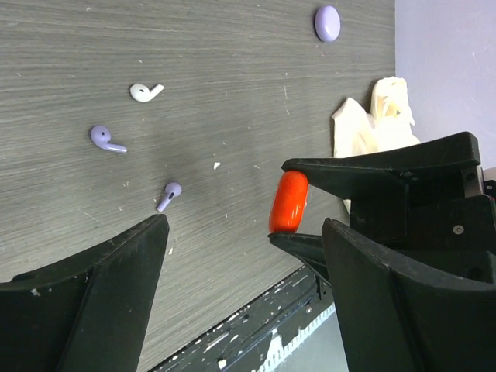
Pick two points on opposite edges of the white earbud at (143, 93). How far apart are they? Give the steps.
Real size ≈ 2.7 cm
Edges: (130, 93), (159, 93)
Apparent size = 159 - 130 = 29 px
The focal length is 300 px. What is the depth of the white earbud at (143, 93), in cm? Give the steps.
Depth = focal length · real size / apparent size = 300 · 2.7 / 29 = 27.9 cm
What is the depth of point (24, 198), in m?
0.227
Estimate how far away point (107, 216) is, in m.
0.270
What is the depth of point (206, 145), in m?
0.336
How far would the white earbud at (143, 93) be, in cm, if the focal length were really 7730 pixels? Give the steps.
Depth = focal length · real size / apparent size = 7730 · 2.7 / 29 = 719.7 cm
